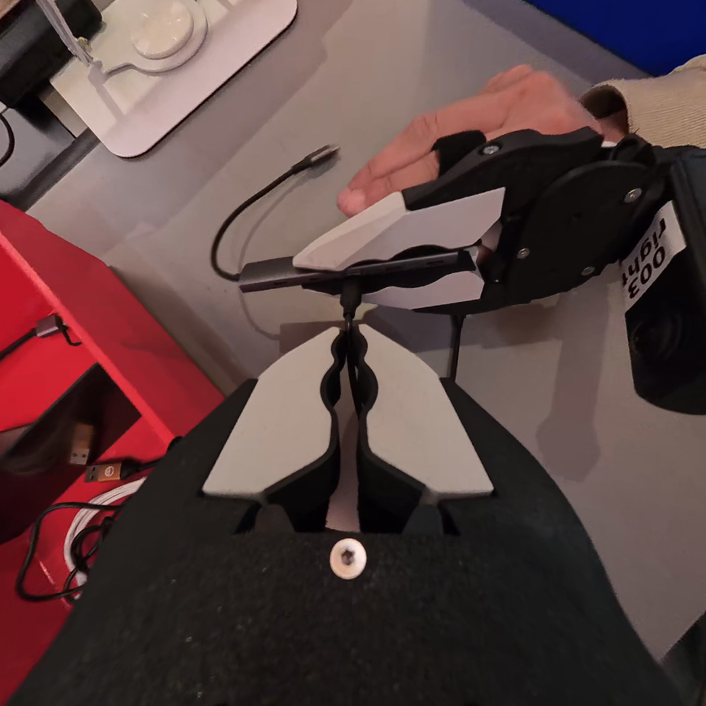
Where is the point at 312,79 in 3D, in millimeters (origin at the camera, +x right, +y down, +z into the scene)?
(-36, -244, 265)

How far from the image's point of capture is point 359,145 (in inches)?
9.83

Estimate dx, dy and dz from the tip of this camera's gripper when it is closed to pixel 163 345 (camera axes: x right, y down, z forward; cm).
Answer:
(-13.1, 0.5, 6.4)

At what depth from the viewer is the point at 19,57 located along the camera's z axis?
275mm

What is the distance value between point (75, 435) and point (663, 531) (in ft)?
1.233

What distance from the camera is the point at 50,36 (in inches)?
10.99

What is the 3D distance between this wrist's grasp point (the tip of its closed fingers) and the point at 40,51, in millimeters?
425

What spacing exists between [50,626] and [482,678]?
320 millimetres

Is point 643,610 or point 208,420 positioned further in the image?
point 643,610

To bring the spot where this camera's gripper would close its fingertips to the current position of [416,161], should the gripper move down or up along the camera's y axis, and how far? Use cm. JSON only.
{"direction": "up", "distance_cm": 8.4}

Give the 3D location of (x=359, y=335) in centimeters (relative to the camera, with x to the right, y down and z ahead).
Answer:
(0.3, -0.7, 11.7)

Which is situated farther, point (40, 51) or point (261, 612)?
point (40, 51)

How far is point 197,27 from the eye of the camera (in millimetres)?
278

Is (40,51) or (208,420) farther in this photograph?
(40,51)

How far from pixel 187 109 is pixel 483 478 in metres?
0.371

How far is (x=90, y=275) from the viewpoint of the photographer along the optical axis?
20.3 centimetres

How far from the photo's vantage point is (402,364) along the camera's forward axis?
10.1 cm

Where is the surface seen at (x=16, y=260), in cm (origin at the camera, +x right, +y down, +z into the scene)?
(-16.4, -4.5, 14.5)

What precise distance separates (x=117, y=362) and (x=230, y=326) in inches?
4.18

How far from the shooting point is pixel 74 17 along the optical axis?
0.926 feet

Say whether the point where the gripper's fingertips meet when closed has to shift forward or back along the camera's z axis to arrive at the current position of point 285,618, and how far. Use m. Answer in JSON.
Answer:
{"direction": "back", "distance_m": 0.100}

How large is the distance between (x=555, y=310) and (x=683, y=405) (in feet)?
0.403

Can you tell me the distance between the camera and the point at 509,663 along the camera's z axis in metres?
0.039

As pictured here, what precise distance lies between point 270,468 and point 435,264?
12.5 cm

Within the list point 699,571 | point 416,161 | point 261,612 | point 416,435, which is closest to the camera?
point 261,612

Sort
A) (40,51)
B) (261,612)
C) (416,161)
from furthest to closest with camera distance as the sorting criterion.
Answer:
(40,51)
(416,161)
(261,612)

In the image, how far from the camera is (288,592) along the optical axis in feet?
0.148
